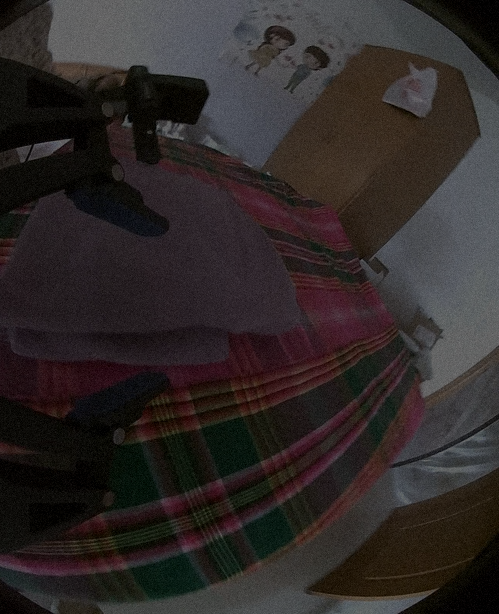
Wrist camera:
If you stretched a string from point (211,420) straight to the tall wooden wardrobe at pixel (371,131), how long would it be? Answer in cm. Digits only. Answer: 134.7
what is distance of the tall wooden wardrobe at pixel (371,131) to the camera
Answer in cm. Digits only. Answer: 77.9
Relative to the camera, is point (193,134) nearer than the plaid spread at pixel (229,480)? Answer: no
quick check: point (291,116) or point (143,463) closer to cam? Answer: point (143,463)
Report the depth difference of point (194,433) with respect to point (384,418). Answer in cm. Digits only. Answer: -12.3
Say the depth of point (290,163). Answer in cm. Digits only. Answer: 126.6
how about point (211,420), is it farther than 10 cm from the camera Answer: yes
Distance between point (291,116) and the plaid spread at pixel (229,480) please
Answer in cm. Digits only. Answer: 181.9
